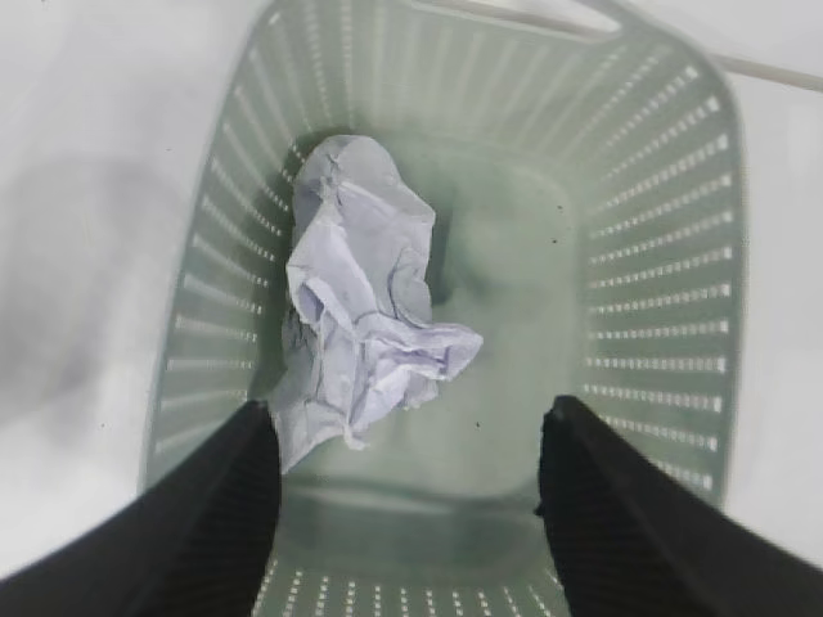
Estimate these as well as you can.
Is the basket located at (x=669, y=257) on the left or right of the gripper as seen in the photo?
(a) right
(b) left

a

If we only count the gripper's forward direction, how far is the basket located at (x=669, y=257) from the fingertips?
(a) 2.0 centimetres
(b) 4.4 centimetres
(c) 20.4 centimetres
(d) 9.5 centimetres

d

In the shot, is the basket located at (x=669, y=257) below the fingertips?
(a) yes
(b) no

b

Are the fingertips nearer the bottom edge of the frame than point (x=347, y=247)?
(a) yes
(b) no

a

